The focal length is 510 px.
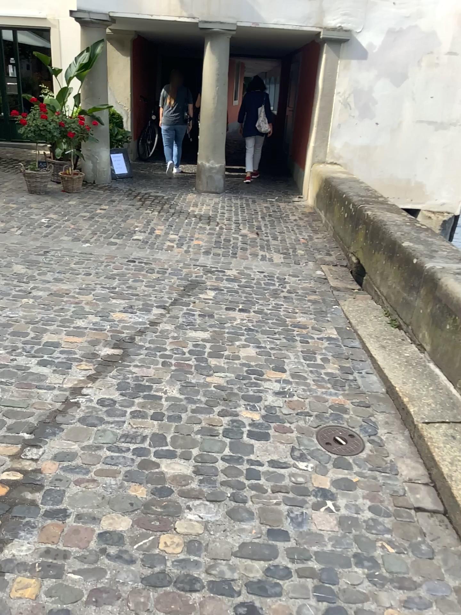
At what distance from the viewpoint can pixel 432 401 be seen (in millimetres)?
2688

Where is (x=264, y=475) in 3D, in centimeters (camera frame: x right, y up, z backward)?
(15, -74, -215)

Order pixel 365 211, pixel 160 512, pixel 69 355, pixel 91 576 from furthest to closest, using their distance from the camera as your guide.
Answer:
1. pixel 365 211
2. pixel 69 355
3. pixel 160 512
4. pixel 91 576

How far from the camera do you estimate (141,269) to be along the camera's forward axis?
14.4 feet

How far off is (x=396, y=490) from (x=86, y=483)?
128 cm

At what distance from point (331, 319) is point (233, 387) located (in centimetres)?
130

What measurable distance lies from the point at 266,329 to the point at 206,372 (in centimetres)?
76

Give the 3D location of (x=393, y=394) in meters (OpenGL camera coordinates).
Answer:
(0.93, -0.53, -2.88)

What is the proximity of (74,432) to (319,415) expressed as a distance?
1207 millimetres

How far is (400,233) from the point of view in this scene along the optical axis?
4.06 m

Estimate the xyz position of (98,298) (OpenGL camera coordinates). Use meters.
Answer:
(-0.96, 0.02, -3.72)

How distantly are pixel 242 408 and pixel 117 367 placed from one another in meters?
0.75

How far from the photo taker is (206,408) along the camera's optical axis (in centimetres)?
256

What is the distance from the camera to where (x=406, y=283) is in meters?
3.69

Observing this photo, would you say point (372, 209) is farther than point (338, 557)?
Yes

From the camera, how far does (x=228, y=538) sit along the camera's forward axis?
1835 mm

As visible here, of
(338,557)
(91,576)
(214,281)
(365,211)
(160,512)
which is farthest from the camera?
(365,211)

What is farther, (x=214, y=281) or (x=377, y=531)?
(x=214, y=281)

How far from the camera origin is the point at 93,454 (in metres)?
2.16

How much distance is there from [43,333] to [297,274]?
2409 mm

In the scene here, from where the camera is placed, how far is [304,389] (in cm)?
285

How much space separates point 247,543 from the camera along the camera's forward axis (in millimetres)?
1822

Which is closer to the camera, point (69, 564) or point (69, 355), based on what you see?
point (69, 564)
